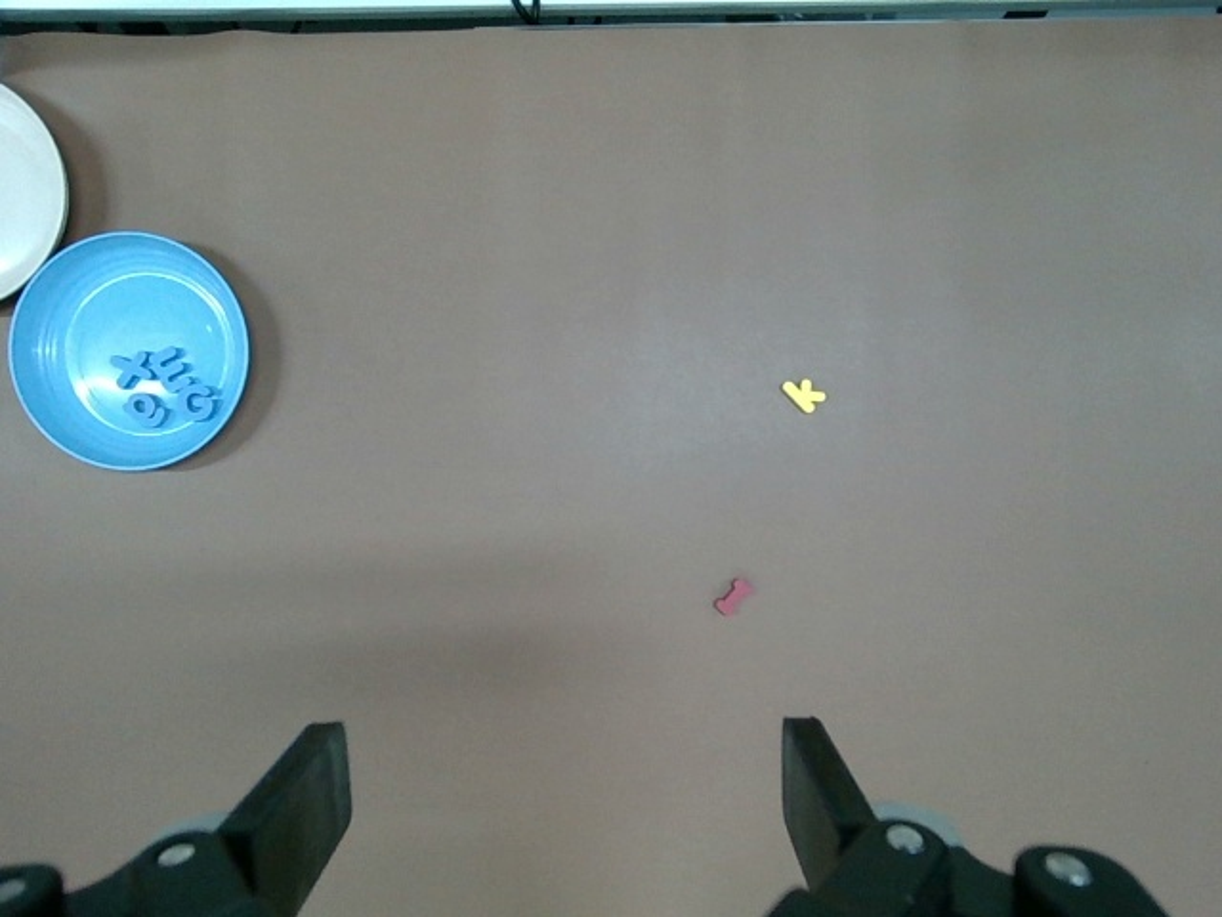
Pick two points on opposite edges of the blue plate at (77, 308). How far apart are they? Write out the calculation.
Actual span ≈ 19.9 cm
Edges: (128, 232), (128, 470)
Span in pixels = 470 − 232 = 238 px
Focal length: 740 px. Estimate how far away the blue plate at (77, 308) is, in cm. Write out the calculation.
Distance = focal length × actual span ÷ span in pixels = 740 × 19.9 ÷ 238 = 61.9 cm
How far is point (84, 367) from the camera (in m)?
0.627
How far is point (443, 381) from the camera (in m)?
0.634
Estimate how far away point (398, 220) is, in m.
0.632
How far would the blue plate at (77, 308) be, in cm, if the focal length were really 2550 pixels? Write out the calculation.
Distance = focal length × actual span ÷ span in pixels = 2550 × 19.9 ÷ 238 = 213.2 cm
